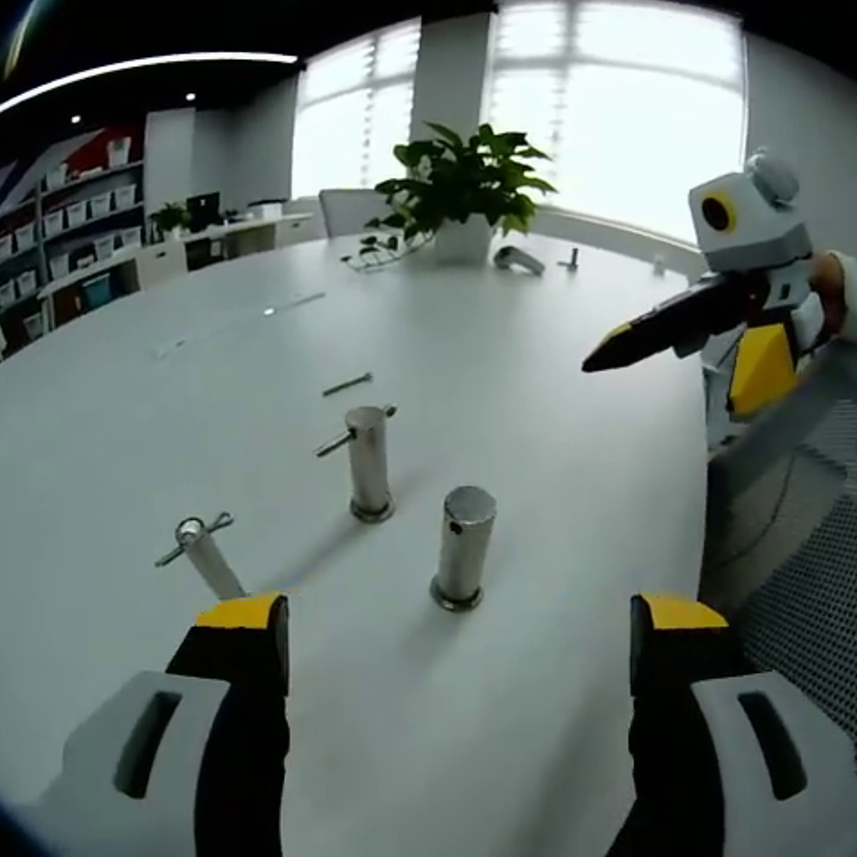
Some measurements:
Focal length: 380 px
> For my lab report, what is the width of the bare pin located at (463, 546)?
approximately 18 millimeters
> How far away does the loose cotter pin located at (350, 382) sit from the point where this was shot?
approximately 334 millimeters
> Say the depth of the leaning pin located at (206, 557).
approximately 121 millimeters
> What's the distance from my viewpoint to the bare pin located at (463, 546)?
approximately 144 millimeters
